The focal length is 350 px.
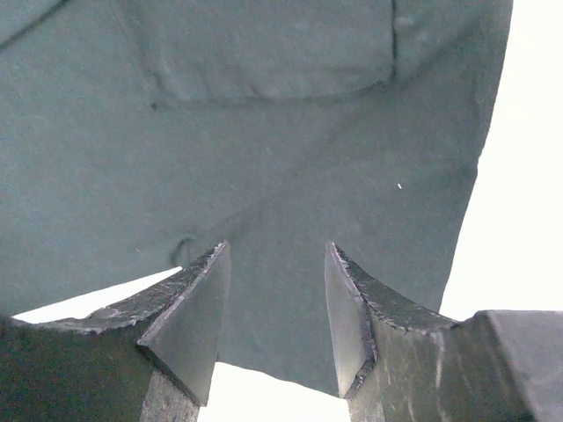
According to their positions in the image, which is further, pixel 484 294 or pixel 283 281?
pixel 283 281

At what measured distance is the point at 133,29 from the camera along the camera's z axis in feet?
0.92

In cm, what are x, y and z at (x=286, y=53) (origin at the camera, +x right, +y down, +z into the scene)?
(-0.2, -11.4, 25.1)

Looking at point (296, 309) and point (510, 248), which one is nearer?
point (510, 248)

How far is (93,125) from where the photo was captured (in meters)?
0.31

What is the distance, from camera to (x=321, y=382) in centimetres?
30.8

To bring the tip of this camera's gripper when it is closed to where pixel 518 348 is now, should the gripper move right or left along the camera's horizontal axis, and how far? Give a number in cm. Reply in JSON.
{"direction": "right", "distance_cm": 2.6}

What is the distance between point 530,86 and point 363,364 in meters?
0.23

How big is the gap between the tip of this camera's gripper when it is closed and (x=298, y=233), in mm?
133

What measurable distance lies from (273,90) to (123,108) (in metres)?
0.14

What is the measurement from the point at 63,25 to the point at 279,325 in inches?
12.70

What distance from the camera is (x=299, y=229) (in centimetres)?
28.0

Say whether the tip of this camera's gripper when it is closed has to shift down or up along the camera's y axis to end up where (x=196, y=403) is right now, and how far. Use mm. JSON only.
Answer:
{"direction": "down", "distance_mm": 37}

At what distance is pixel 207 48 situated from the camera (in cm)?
26.6

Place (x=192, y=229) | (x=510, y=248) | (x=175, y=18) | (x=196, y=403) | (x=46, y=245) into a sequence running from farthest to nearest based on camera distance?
(x=46, y=245) > (x=192, y=229) > (x=175, y=18) > (x=510, y=248) > (x=196, y=403)

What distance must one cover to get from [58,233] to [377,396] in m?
0.38

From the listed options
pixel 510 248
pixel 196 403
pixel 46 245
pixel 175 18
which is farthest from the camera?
pixel 46 245

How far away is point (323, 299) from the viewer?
0.29 meters

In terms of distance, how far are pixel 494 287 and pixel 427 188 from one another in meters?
0.09

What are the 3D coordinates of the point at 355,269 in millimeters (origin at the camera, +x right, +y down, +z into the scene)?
(22, 20, 112)

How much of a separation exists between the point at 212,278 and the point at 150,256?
0.775 feet

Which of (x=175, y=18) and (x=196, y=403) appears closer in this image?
(x=196, y=403)

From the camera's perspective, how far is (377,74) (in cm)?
23.7

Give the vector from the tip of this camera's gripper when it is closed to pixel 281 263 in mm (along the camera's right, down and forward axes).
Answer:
(-1, 27, 143)

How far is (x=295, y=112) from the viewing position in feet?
0.85

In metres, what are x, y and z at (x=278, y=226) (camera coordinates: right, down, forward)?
(-0.008, 0.014, 0.284)

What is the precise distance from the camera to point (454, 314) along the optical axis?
10.35 inches
